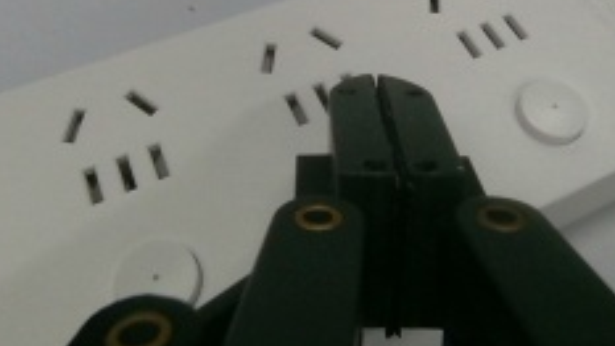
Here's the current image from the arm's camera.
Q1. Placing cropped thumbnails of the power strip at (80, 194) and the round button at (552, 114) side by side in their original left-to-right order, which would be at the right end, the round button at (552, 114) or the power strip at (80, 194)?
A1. the round button

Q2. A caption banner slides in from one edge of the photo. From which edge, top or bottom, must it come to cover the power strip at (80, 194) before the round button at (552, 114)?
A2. bottom

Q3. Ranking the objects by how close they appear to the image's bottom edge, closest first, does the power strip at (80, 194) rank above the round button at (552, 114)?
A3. yes

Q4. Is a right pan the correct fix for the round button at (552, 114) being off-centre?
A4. yes

